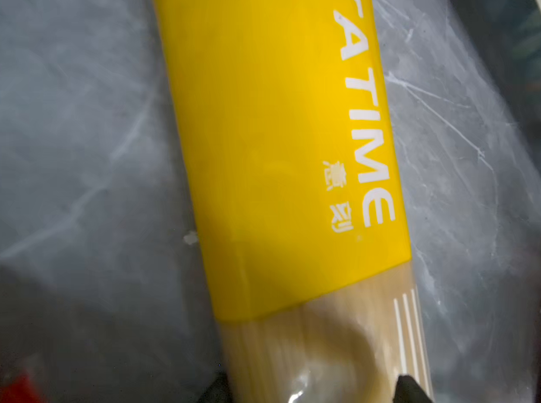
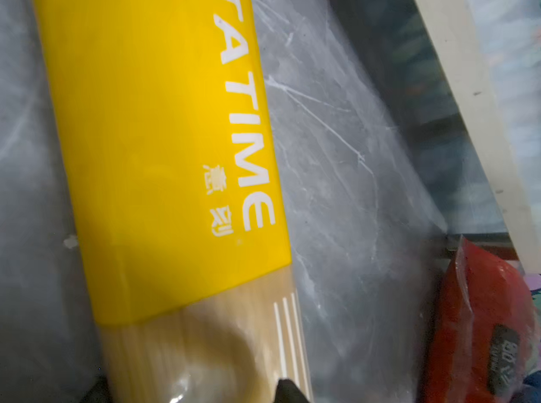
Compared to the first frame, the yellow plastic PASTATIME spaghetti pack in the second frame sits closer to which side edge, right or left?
Left.
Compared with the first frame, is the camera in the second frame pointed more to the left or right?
Right.
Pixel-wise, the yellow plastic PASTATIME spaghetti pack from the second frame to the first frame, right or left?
Right.
